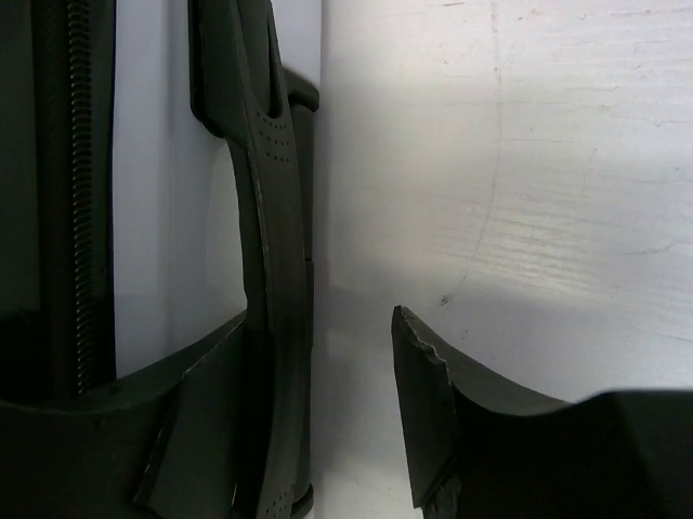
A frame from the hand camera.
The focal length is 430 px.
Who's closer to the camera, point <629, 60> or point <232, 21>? I'd say point <232, 21>.
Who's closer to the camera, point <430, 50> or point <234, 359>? I'd say point <234, 359>.
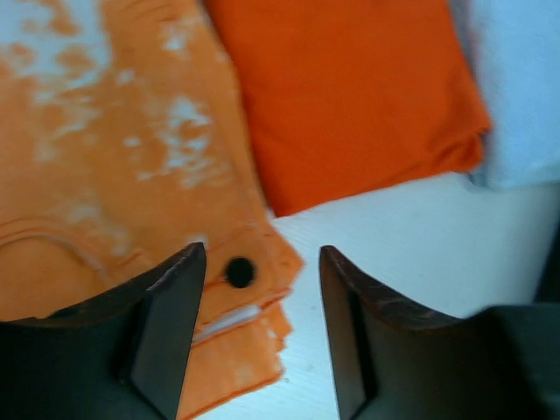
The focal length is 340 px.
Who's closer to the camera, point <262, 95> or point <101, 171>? I'd say point <101, 171>.
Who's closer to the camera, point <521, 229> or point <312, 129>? I'd say point <312, 129>.
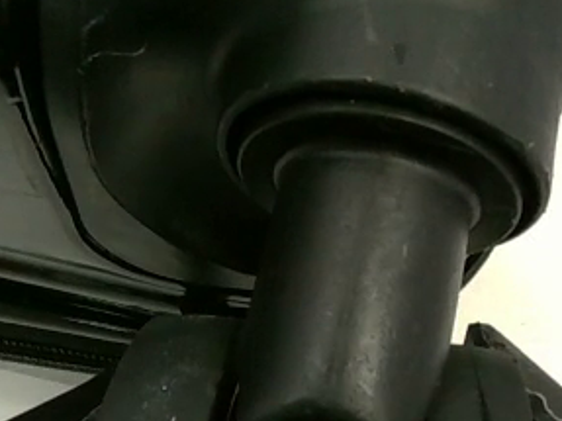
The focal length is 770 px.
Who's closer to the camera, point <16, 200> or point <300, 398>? I'd say point <300, 398>.
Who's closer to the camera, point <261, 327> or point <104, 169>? I'd say point <261, 327>.
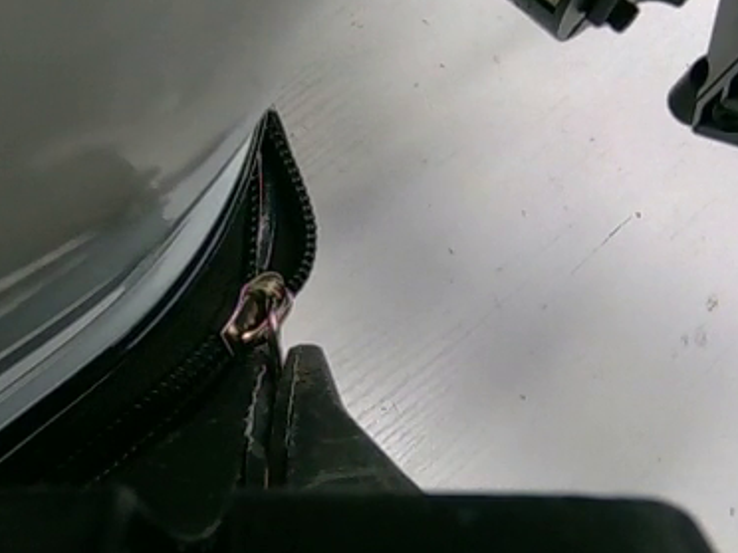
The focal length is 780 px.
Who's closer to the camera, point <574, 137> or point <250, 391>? I'd say point <250, 391>.
